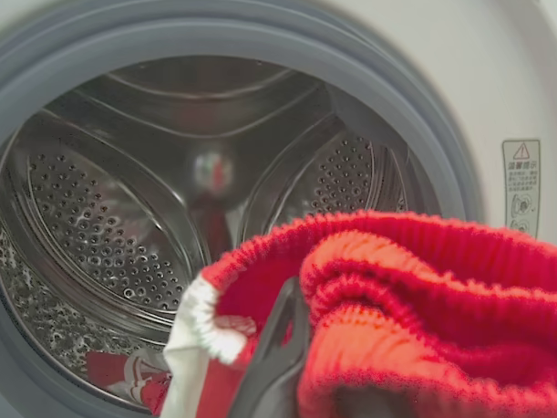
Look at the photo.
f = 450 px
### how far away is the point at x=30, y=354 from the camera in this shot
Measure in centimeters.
I'd say 29.7 centimeters.

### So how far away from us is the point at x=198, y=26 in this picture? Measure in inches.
Depth: 7.8 inches.

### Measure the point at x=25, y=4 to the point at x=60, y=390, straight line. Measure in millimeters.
Estimated: 236 millimeters.

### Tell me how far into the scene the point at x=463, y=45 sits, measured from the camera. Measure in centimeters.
The depth is 22.3 centimeters.

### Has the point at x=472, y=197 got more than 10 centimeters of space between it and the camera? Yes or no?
Yes.

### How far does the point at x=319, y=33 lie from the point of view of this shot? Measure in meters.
Maybe 0.208 meters.

